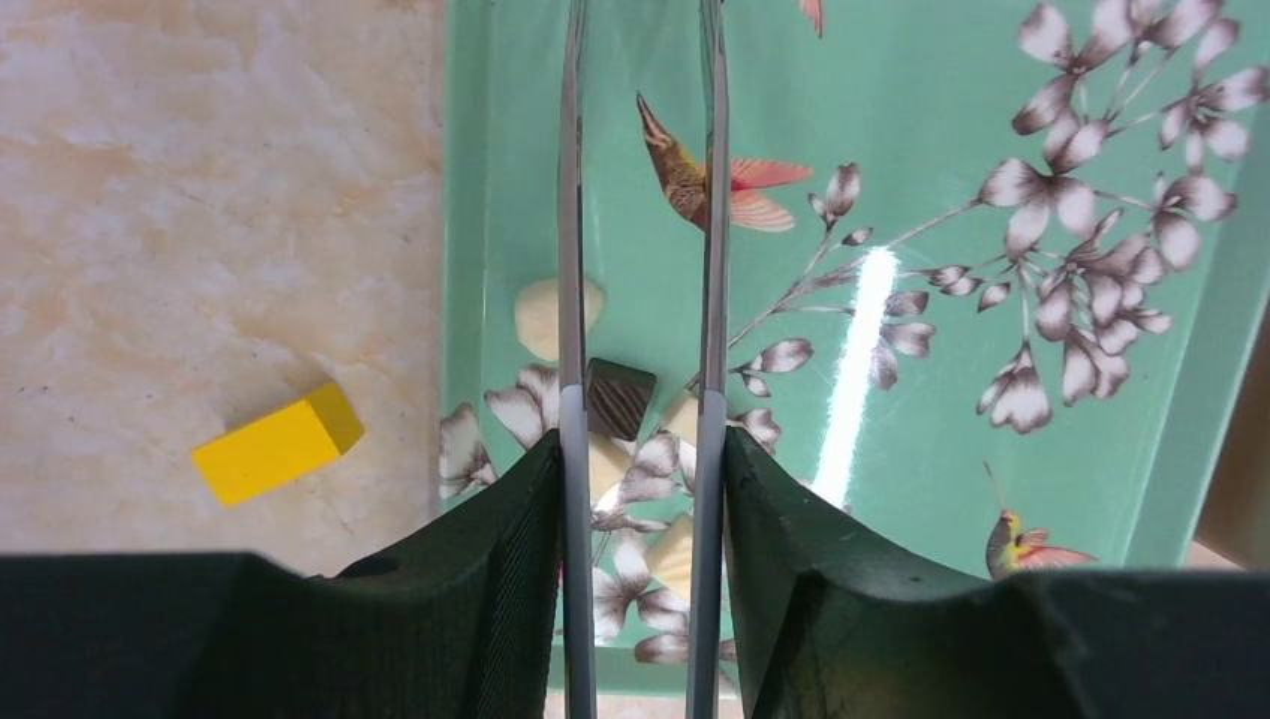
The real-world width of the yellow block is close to 2.5 centimetres.
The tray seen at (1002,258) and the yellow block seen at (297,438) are 27.3 centimetres apart.
